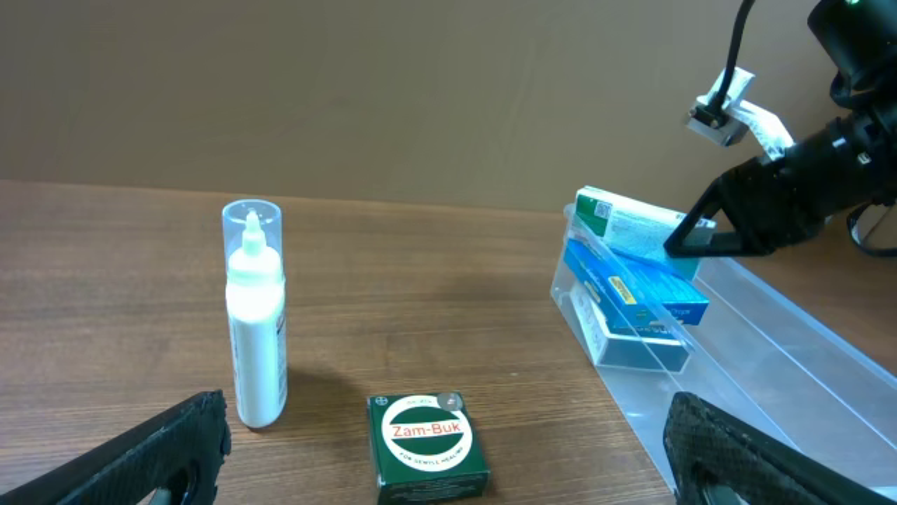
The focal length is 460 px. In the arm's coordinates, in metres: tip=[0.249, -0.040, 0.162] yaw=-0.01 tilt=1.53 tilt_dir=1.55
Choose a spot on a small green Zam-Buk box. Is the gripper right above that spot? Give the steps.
Small green Zam-Buk box: at (430, 469)
Where the gripper would land: below the image
Error right in the image ≈ 0.017 m
Error up in the image ≈ 0.100 m
Image right, in the arm's axes = (cos(yaw), sin(yaw)) = (cos(-0.01), sin(-0.01)) = (1.000, -0.010)
Image up, in the arm's axes = (-sin(yaw), cos(yaw)) = (0.010, 1.000)
Move = error right × image right + error up × image up = 0.017 × (1.000, -0.010) + 0.100 × (0.010, 1.000) = (0.018, 0.100) m
Goal = tip + move = (0.249, -0.040) + (0.018, 0.100) = (0.267, 0.060) m
Length of the move = √(0.018² + 0.100²) = 0.102 m
Lined up (within 0.02 m)? 0.102 ≥ 0.02, so no
